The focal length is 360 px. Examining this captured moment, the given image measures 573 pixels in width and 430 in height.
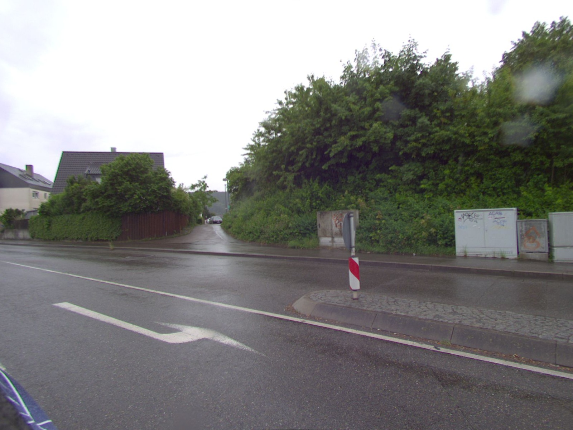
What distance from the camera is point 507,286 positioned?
1096 centimetres

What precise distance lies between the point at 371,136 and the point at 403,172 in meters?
2.11

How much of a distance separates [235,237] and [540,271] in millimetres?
15332

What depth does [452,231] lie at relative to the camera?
1230 cm

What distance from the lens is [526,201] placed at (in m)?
12.8

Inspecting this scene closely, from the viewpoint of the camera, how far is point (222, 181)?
2899cm

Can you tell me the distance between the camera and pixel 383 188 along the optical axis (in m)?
15.8

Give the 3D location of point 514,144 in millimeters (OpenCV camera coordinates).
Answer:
(8789, -2637, 13458)

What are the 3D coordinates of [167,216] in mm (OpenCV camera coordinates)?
(-7909, 86, 24111)

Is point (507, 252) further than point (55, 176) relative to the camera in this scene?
No

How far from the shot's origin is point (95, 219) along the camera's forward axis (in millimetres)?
23749

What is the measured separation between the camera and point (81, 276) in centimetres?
1037

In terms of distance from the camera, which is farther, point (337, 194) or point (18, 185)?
point (18, 185)

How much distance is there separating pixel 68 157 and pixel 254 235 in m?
30.6

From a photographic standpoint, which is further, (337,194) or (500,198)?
(337,194)

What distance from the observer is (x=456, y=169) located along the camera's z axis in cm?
1482

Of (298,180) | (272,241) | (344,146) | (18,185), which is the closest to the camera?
(344,146)

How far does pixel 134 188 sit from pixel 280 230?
35.6ft

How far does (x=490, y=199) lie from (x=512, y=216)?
2347 millimetres

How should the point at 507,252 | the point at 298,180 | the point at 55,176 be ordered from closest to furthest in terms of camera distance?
the point at 507,252 < the point at 298,180 < the point at 55,176

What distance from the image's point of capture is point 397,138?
1597 centimetres

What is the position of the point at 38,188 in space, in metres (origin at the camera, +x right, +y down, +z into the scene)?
(-41.19, -4.25, 60.83)

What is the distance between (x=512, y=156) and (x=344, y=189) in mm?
7206
